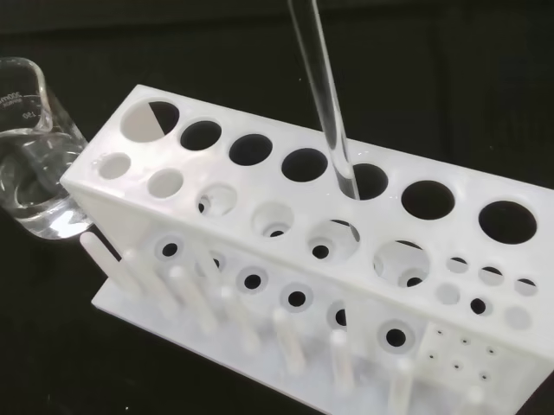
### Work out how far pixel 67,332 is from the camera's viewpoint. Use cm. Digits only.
30.9

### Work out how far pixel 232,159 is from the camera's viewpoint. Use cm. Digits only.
25.6

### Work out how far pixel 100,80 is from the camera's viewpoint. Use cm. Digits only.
43.2

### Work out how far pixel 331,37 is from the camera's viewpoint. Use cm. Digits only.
42.0

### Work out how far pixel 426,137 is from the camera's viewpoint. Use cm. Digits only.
35.0

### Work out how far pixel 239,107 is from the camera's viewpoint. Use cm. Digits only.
39.2

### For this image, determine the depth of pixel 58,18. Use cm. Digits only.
49.0

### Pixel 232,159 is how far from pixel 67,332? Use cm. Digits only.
14.8

